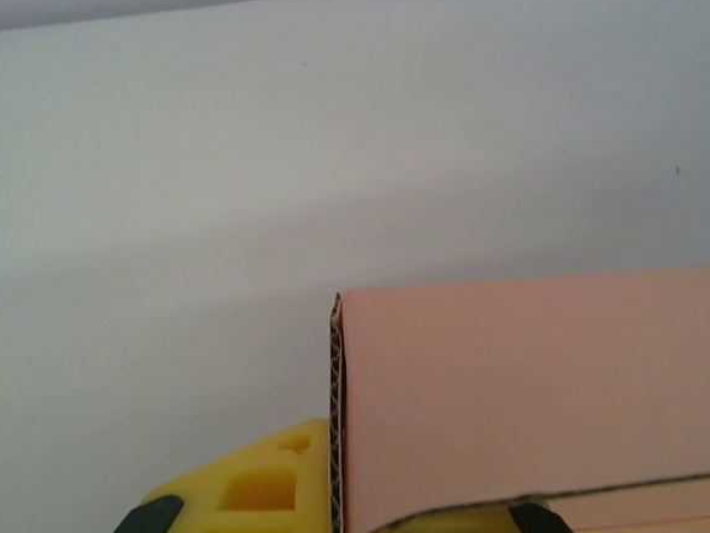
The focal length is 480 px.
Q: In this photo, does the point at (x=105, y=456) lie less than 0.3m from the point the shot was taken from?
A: yes
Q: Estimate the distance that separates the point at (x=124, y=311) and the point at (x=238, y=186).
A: 8.3cm
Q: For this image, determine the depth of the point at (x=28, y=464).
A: 15.0cm
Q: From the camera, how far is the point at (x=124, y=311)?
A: 18.8cm
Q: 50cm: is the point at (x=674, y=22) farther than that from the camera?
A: no
